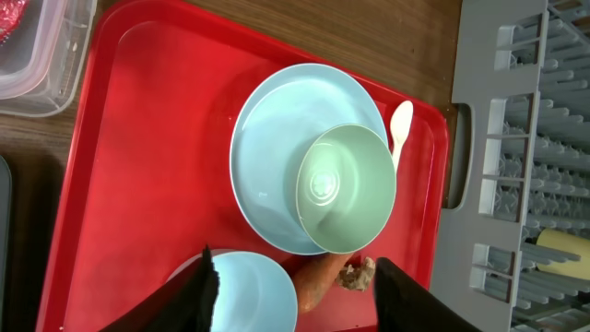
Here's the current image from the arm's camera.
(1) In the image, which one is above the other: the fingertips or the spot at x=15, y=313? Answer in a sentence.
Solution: In the image, the fingertips are above the spot at x=15, y=313.
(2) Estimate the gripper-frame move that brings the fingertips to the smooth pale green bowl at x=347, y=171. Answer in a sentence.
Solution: Go 5.7 cm to the right, 7.7 cm down and 22.5 cm forward.
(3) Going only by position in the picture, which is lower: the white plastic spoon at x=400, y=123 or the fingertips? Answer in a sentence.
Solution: The fingertips are lower in the picture.
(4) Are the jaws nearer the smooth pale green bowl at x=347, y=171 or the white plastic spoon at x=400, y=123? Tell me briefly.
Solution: It's the smooth pale green bowl.
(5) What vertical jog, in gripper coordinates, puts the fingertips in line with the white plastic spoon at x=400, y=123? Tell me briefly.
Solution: Move 3.8 cm down.
